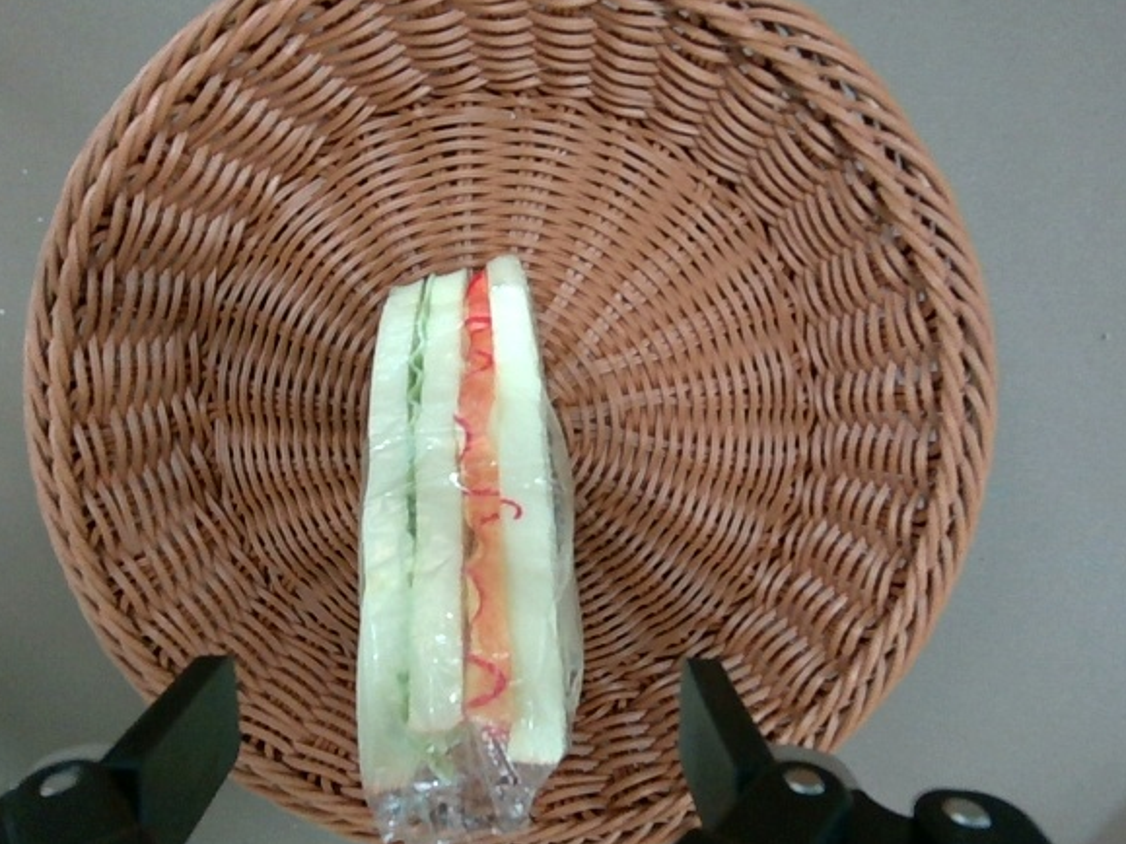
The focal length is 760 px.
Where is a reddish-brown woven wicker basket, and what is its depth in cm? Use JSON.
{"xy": [771, 341], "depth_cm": 25.6}
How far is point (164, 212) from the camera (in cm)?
23.6
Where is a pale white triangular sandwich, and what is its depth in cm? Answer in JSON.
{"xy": [467, 553], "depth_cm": 18.8}
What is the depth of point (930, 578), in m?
0.225
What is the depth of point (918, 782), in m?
0.302
